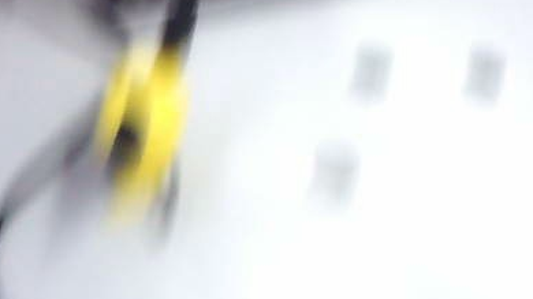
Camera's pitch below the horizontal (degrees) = 48
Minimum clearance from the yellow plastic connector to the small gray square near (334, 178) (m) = 0.052
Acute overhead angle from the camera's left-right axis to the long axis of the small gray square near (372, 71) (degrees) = 76
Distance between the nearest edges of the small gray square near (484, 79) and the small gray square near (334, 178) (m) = 0.075
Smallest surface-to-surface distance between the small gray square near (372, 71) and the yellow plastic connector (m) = 0.093
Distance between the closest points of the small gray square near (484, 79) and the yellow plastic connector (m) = 0.144
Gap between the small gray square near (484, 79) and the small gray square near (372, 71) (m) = 0.036
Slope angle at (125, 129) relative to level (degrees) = 76
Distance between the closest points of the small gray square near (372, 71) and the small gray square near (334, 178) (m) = 0.035
